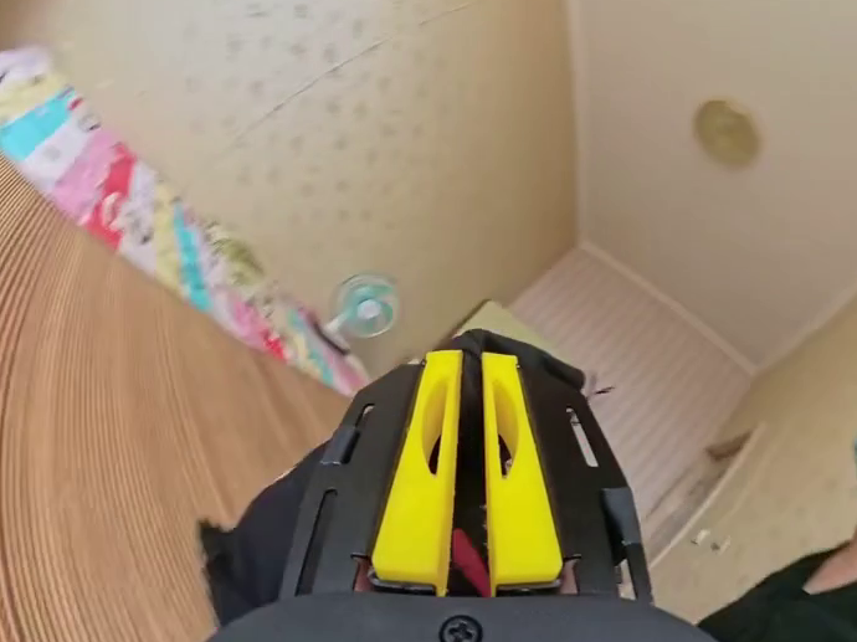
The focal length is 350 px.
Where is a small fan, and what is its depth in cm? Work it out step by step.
Pixel: (367, 306)
Edges: (335, 300), (395, 319)
Size in pixels = √((395 − 335)² + (319 − 300)²) = 63 px
True size ≈ 35.1 cm
Depth = focal length × true size ÷ size in pixels = 350 × 35.1 ÷ 63 = 195.0 cm
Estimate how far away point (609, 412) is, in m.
2.841
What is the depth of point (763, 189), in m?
1.536
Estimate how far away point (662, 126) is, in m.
1.777
